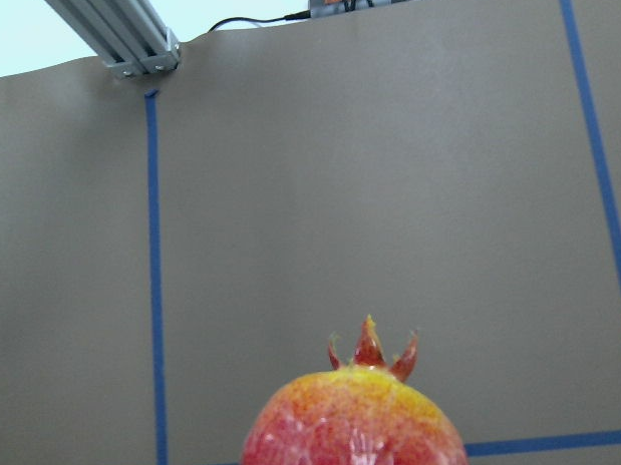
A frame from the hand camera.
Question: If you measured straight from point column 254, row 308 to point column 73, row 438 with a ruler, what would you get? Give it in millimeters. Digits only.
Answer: 194

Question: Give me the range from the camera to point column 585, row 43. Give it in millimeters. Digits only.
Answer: 406

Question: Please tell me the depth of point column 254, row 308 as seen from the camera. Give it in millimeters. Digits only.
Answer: 404

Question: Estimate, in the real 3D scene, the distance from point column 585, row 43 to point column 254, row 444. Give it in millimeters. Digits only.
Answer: 437

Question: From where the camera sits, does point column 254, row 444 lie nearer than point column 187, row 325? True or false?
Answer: True

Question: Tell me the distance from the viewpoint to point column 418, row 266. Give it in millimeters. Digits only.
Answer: 391

